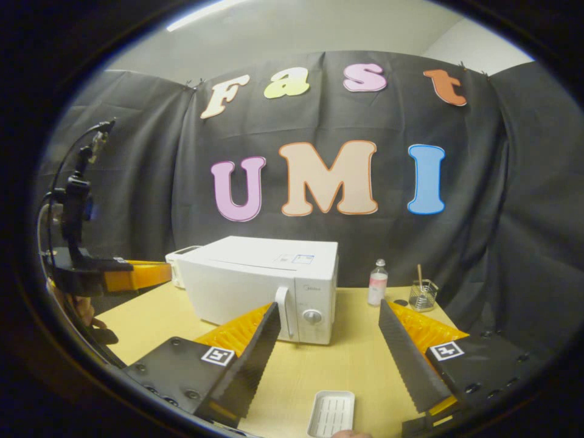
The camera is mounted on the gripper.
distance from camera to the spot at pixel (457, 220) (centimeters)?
It's 56.0 centimeters away.
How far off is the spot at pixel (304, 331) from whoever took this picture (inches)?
Around 15.7 inches.
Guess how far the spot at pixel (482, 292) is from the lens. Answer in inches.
It's roughly 19.4 inches from the lens.
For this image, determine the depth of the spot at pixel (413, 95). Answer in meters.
It's about 0.554 meters away.
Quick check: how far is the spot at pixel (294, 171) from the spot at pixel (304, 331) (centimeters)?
About 61.4 centimeters, straight-line.
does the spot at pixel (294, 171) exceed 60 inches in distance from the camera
no
